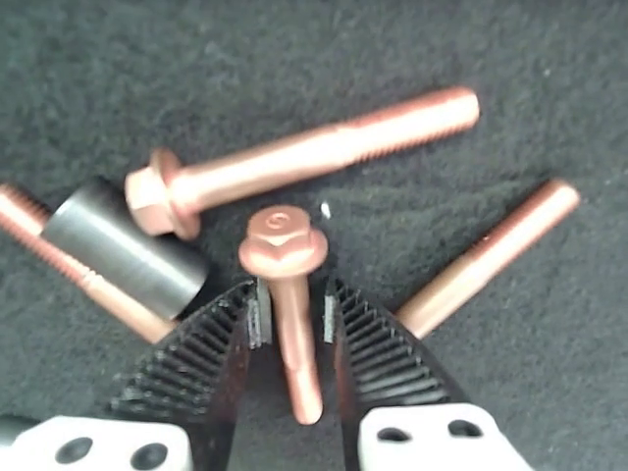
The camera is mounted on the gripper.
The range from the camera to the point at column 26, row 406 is one hundred forty-one millimetres.
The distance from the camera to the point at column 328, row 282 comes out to one hundred twenty millimetres.
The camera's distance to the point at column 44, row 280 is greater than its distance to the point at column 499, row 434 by forty-six millimetres.
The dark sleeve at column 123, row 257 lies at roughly one hundred two millimetres from the camera.
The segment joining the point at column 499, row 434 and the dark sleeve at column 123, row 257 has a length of eighty-four millimetres.
